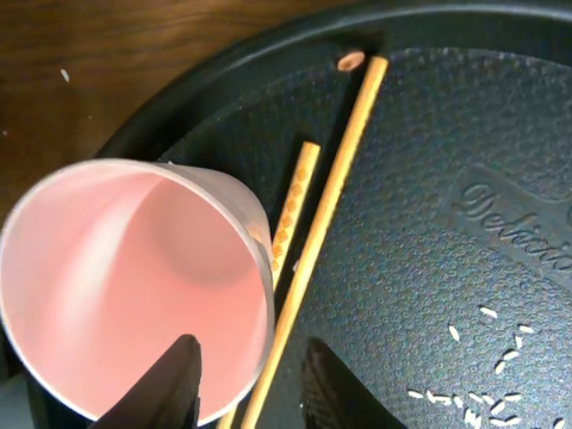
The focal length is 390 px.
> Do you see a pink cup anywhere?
yes
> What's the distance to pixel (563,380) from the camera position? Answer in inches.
about 7.1 inches
